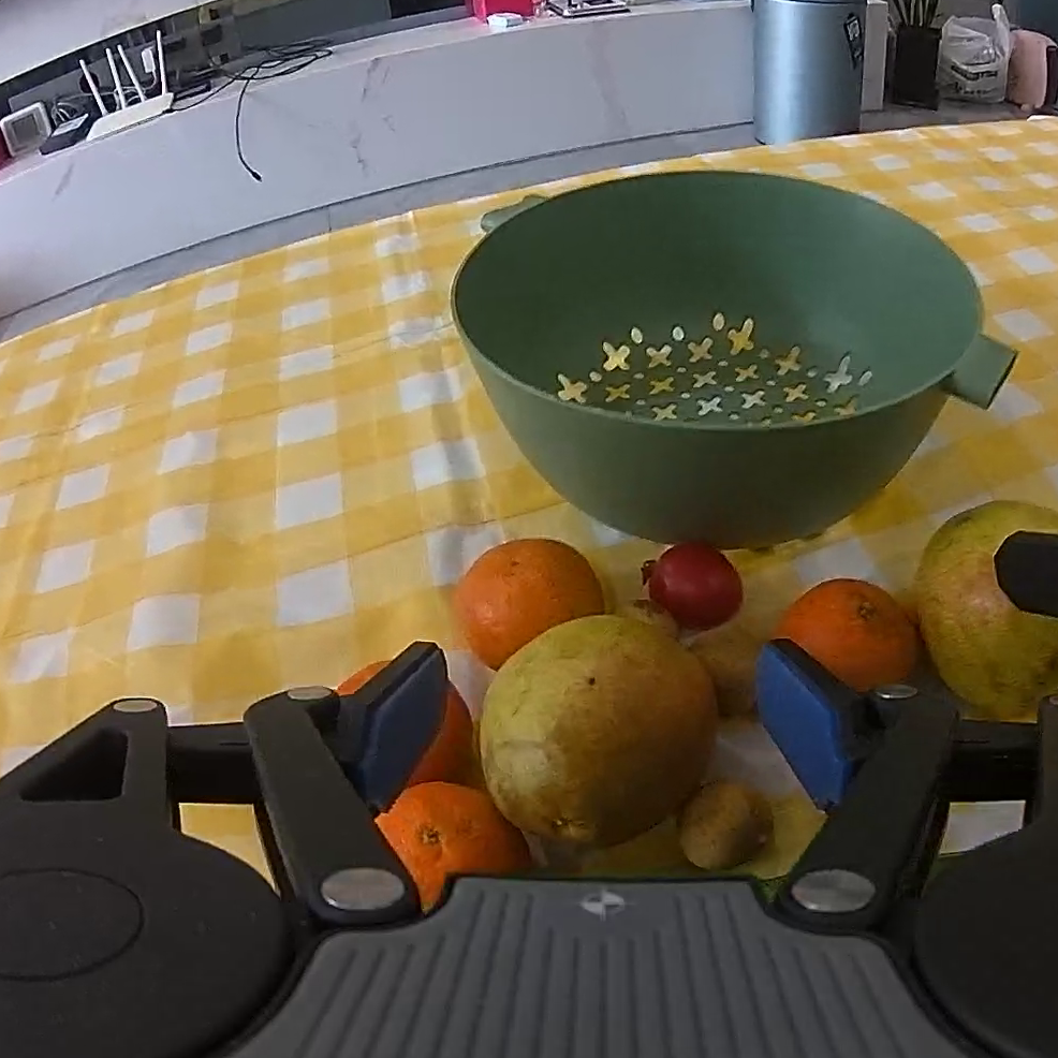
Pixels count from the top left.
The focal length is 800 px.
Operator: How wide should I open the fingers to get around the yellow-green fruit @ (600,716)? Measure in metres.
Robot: 0.060
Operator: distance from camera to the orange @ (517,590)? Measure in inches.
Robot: 9.4
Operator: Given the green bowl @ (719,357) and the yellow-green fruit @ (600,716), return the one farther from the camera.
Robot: green bowl
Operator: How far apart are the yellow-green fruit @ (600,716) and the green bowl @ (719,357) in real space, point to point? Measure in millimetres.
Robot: 236
